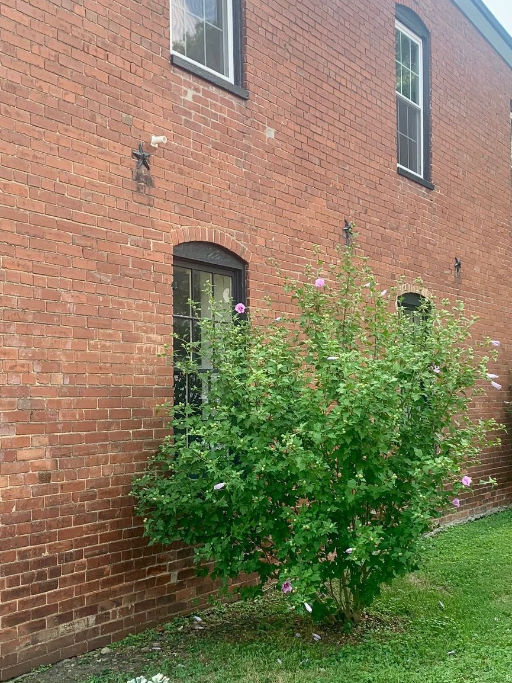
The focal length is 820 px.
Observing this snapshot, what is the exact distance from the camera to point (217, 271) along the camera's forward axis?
281 inches

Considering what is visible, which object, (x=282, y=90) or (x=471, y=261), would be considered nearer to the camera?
(x=282, y=90)

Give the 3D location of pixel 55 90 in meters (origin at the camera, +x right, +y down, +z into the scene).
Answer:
(-1.35, -1.68, 5.68)

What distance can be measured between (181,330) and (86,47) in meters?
2.20

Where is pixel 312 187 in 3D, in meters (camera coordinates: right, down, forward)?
(0.58, -1.55, 8.38)

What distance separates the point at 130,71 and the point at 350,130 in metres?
3.49

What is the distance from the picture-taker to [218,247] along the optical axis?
710 centimetres

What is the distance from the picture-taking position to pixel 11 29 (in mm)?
5412

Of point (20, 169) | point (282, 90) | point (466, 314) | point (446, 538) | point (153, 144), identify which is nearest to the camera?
point (20, 169)

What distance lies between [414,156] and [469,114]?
78.0 inches

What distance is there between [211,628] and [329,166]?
486cm

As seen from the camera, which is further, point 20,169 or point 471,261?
point 471,261

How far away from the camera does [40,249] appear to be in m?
5.47

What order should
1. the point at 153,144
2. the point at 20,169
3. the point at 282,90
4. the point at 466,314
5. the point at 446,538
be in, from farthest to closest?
the point at 466,314, the point at 446,538, the point at 282,90, the point at 153,144, the point at 20,169

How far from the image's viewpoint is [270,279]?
24.8 ft

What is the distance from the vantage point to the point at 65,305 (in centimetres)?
562

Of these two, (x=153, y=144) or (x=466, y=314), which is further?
(x=466, y=314)

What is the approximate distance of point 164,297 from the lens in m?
6.42

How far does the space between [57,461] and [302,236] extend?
3.67 meters

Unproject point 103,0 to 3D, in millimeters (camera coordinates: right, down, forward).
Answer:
(-1091, -2449, 6099)

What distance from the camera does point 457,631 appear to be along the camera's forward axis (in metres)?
5.78

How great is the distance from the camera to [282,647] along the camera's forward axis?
18.4 ft

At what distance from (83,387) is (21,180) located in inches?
55.6
